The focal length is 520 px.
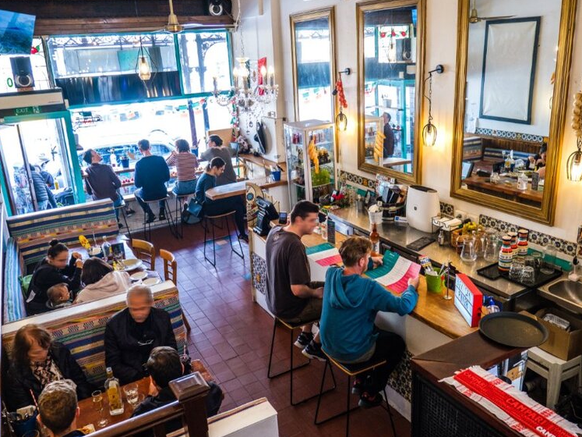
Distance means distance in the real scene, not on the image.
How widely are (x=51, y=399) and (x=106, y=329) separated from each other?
1.08 meters

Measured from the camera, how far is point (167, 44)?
346 inches

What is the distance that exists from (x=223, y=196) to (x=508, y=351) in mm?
5192

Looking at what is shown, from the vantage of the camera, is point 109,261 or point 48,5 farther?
point 48,5

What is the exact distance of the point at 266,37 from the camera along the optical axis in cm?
804

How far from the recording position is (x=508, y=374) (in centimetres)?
238

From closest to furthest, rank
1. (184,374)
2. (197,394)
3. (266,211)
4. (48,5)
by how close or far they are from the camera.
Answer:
(197,394) → (184,374) → (266,211) → (48,5)

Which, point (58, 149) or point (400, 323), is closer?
point (400, 323)

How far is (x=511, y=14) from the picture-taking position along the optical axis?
14.0 feet

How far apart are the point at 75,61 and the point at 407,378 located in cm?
708

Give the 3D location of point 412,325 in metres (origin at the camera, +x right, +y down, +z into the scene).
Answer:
(0.86, 0.75, 3.65)

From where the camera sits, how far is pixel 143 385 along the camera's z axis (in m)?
3.48

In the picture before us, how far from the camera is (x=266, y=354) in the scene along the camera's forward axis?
16.2ft

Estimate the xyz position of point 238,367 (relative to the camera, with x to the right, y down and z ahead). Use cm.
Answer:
(-48, 137, 479)

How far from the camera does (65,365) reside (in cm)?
358

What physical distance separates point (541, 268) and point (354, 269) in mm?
1818

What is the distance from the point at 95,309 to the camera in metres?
3.87

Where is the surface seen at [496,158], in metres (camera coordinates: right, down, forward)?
(1.89, -0.56, 4.72)

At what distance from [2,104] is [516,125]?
249 inches

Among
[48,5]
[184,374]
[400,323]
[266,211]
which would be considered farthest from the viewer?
[48,5]

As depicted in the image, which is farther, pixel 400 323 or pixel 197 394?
pixel 400 323

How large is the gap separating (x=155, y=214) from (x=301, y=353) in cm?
490

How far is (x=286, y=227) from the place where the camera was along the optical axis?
14.1 feet
